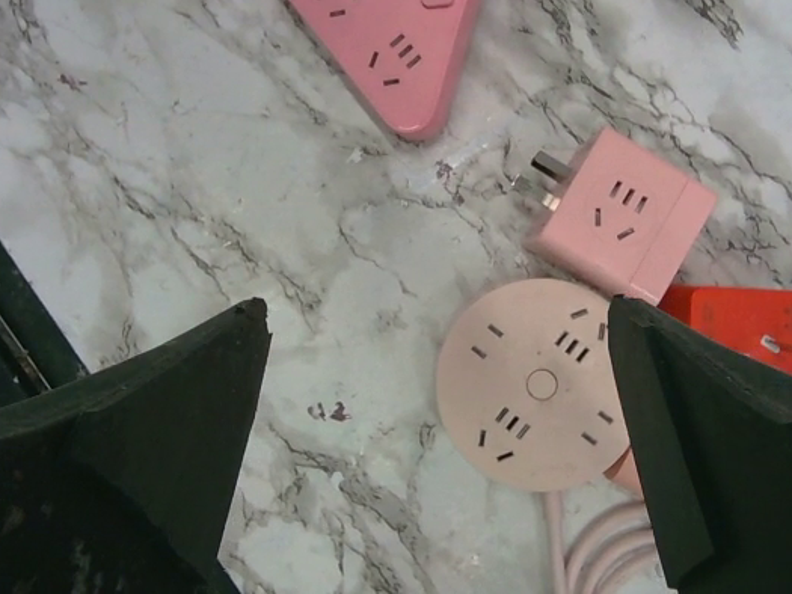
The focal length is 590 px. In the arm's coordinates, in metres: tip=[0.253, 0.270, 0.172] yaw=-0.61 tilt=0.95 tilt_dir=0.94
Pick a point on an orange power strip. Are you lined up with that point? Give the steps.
Orange power strip: pixel (773, 326)
Spot straight below the gripper: (445, 297)
Offset right in the picture ≈ 0.139 m
Offset up in the picture ≈ -0.012 m
Picture right, in the arm's axes = (cos(yaw), sin(yaw)) = (cos(-0.61), sin(-0.61)) = (0.820, -0.573)
Picture up, in the arm's axes = (-sin(yaw), cos(yaw)) = (0.573, 0.820)
Move = offset right × picture right + offset up × picture up = 0.139 × (0.820, -0.573) + (-0.012) × (0.573, 0.820) = (0.107, -0.089) m
Target = tip + move = (0.253, 0.270) + (0.107, -0.089) = (0.360, 0.181) m
Length of the move = √(0.107² + (-0.089)²) = 0.139 m
Lined up (within 0.02 m)? 0.139 ≥ 0.02, so no
